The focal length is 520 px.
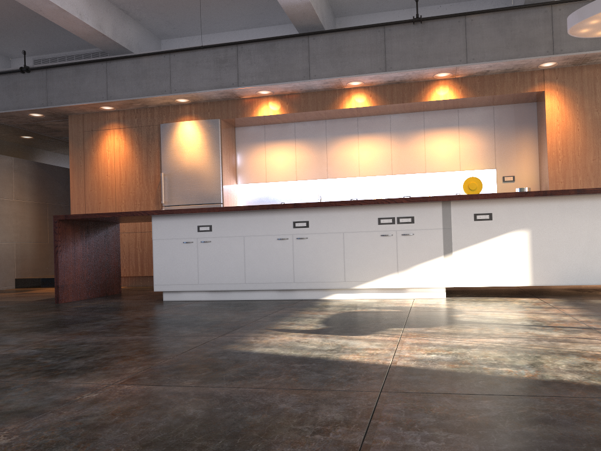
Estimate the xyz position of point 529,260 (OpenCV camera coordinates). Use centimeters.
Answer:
(189, 21, 474)

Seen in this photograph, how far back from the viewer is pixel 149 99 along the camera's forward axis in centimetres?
747

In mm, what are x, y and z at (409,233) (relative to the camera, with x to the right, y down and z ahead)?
(829, -33, 4966)

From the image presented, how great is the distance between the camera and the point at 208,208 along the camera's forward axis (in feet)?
17.3

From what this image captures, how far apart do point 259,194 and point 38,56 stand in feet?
15.2

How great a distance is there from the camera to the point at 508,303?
14.4ft

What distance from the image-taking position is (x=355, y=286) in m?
5.08

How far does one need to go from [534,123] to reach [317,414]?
21.9ft

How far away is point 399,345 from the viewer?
2.75 m

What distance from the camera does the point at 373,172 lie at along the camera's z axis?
771 centimetres

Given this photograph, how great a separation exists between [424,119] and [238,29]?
326cm

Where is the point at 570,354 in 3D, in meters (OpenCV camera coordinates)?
(1.14, 0.54, 2.39)

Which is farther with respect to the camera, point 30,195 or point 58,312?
point 30,195

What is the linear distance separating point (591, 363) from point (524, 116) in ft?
18.9

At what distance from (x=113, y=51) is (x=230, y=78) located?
1946mm

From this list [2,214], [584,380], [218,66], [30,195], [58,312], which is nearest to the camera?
[584,380]

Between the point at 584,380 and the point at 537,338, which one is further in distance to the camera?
the point at 537,338

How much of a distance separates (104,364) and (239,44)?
18.1 ft

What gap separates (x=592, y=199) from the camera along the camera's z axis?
15.2 ft

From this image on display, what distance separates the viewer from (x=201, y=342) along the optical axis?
303 cm

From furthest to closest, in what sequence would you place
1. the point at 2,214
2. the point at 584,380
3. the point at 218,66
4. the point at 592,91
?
the point at 2,214 → the point at 218,66 → the point at 592,91 → the point at 584,380

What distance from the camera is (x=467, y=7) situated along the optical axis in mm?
7452

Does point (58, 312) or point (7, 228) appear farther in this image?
point (7, 228)
